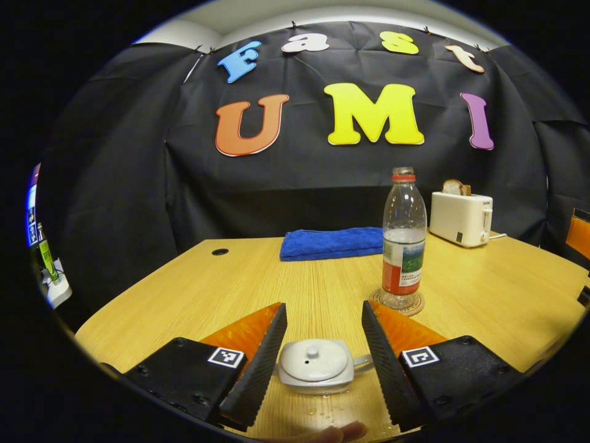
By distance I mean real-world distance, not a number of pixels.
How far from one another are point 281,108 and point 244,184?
0.355 metres

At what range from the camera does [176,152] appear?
0.687 meters

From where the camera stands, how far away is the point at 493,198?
47.4 cm

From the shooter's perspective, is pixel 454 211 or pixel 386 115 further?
pixel 386 115

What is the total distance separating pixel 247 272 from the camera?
1.379ft

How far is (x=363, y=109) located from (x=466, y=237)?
0.572 meters

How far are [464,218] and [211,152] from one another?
877 mm

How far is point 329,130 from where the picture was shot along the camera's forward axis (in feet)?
1.965

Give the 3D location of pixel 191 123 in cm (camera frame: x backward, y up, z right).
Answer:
(-67.5, 47.5, -47.5)

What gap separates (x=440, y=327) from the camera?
167 mm

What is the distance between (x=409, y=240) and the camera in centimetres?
20.8

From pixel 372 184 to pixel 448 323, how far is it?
51.5 centimetres

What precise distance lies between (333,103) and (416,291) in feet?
2.281

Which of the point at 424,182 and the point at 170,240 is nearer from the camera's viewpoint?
the point at 424,182

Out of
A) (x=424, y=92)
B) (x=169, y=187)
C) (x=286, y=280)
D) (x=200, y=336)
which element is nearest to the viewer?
(x=200, y=336)

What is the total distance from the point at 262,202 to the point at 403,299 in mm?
558

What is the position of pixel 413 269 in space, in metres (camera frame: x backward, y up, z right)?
(-0.214, -0.071, 0.152)

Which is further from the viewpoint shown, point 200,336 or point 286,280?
point 286,280

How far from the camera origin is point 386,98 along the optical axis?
1.701ft

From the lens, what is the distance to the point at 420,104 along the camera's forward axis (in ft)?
1.588

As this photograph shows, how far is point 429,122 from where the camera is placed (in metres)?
0.491

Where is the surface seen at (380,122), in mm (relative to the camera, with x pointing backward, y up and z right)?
(-545, 391, 273)

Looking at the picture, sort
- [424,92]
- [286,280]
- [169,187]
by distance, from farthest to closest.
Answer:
[169,187] → [424,92] → [286,280]
